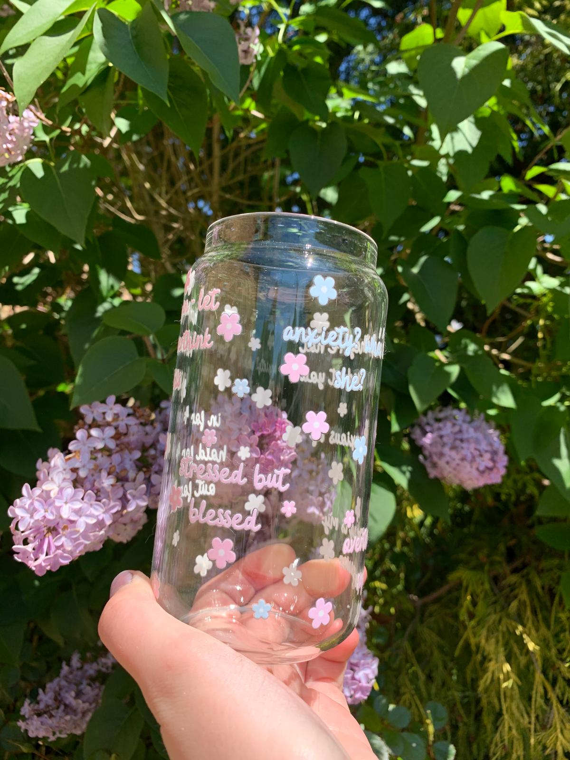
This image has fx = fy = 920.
How far from the glass cup rim at x=292, y=216 is the lilac flower cluster at x=92, y=486, in cm? 13.7 cm
how far the glass cup base at x=258, y=634 from the clear glass cup at x=273, y=435
I need it in cm. 6.4 cm
camera to the clear glass cup at x=273, y=435 longer than camera to the lilac flower cluster at x=92, y=486? Reply YES or NO. NO
How far off is the glass cup rim at x=292, y=216 from whoever took this picture, in cm? 29.5 cm
Which is the more distant of the spot at pixel x=144, y=458 and the spot at pixel x=359, y=442? the spot at pixel x=144, y=458
Tell me how far it is between the spot at pixel x=359, y=442 and the spot at pixel x=255, y=231. I need it in cm. 8.0 cm
Camera-to-glass cup base at x=258, y=634 range, in cm? 29.3 cm
